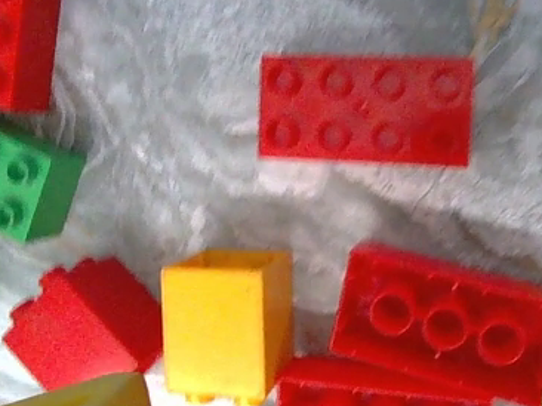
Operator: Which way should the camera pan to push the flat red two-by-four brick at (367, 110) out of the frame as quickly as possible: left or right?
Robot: Left.
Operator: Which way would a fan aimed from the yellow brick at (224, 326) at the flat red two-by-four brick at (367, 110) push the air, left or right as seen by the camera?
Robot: Right.
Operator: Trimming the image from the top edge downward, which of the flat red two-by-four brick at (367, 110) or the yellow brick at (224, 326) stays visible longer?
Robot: The yellow brick.
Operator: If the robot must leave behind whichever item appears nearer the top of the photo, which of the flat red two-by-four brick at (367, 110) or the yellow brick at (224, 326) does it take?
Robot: The yellow brick.
